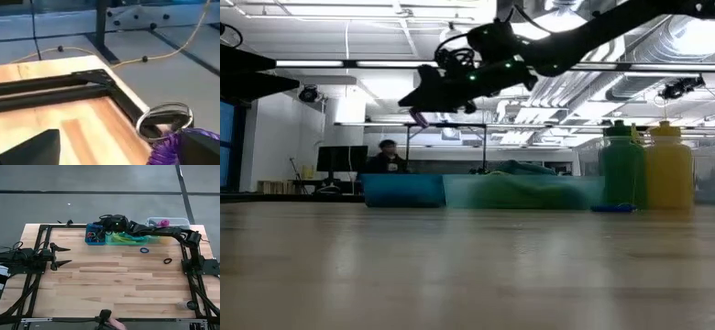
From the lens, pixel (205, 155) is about 0.087 metres away.
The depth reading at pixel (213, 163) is 0.082 metres.
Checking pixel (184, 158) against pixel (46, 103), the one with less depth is pixel (184, 158).
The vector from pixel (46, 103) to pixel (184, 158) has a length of 0.406 metres.
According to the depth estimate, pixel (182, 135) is 0.104 metres from the camera.
